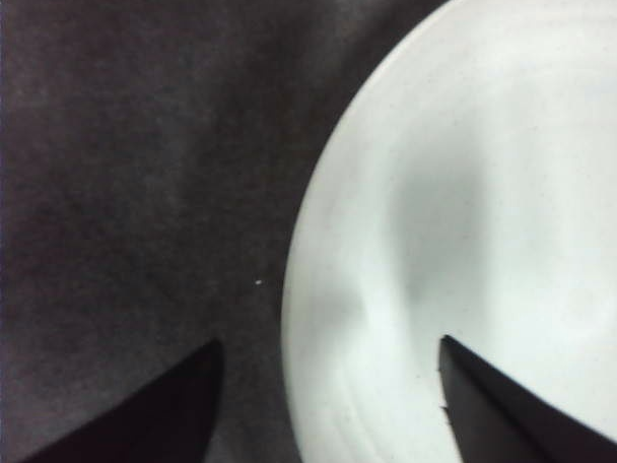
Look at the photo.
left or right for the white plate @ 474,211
For the white plate @ 474,211, it's right.
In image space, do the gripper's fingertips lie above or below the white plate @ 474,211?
The gripper's fingertips appear below the white plate @ 474,211 in the photo.
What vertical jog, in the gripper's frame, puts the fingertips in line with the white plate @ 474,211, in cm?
You'd move 3 centimetres up.
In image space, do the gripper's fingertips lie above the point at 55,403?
Yes.
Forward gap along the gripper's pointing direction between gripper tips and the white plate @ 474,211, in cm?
The white plate @ 474,211 is 3 centimetres ahead.
